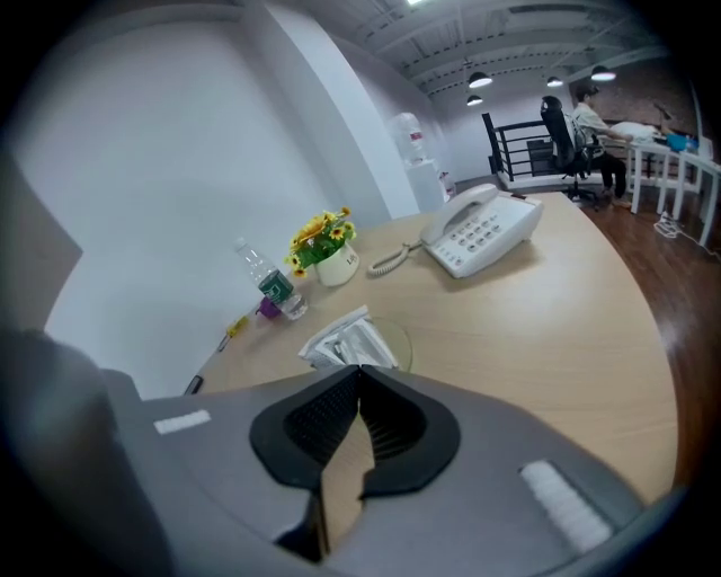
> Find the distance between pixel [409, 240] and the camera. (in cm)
Approximately 43.2 cm
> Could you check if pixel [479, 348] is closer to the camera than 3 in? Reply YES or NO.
NO
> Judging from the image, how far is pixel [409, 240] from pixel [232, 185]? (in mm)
Approximately 738 mm
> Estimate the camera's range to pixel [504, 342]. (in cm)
Approximately 15.6 cm
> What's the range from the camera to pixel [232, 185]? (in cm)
Approximately 54.8 cm
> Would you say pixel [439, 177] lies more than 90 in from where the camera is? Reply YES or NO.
NO
